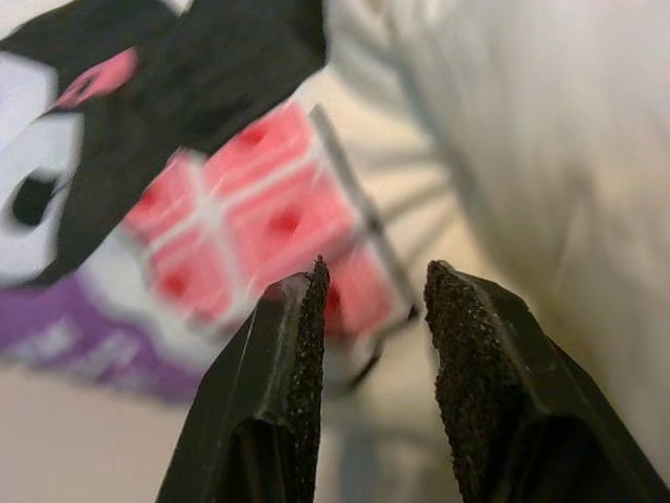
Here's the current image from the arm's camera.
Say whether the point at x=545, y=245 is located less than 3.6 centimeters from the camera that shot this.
No
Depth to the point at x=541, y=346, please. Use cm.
It's about 6.8 centimeters away.
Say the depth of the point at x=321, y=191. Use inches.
It's 4.9 inches away.
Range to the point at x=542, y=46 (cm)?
7.9 centimeters.
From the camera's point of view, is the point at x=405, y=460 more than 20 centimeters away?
No
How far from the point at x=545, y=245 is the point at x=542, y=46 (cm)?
~3.9 centimeters
